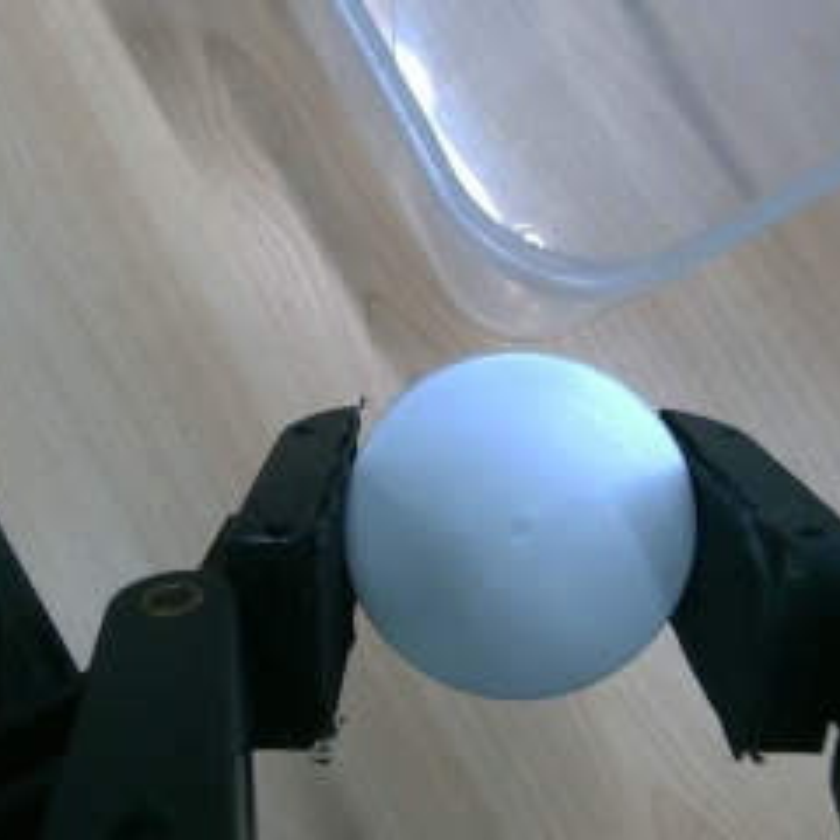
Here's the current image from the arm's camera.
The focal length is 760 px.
the white ball grip opening (centimetres) = 4
